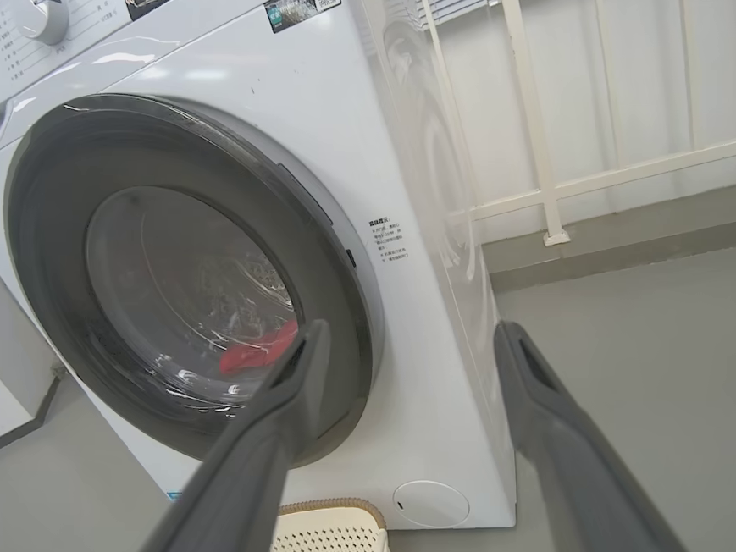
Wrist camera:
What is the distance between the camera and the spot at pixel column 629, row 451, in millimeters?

593 mm

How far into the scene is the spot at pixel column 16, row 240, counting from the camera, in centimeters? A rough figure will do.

49 cm

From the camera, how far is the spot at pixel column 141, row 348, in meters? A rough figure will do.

0.59 m

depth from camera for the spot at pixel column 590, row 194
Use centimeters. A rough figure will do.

116 cm

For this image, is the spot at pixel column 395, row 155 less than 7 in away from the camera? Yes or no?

no

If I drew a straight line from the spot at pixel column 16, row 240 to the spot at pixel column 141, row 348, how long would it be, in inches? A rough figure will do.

8 in

